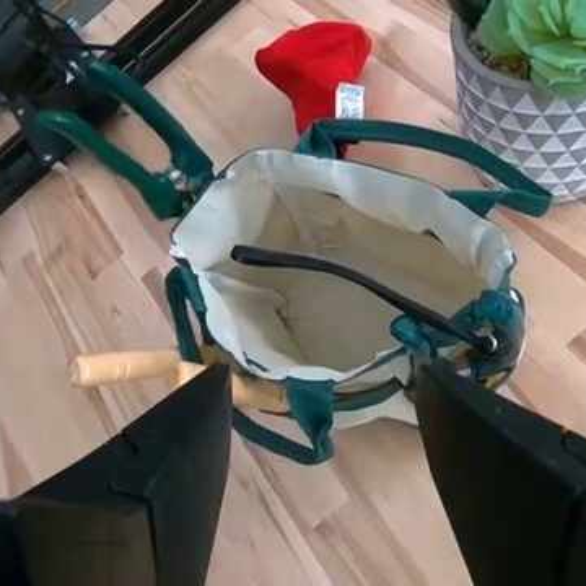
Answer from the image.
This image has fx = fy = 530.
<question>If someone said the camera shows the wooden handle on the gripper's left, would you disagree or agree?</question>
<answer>agree</answer>
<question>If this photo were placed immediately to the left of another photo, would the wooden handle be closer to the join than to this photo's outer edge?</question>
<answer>no</answer>
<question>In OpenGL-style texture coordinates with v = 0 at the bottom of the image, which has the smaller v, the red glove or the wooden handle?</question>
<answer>the wooden handle</answer>
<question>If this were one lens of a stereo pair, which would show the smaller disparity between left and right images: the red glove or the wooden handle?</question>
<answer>the red glove</answer>
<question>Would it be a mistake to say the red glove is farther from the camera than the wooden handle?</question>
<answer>no</answer>
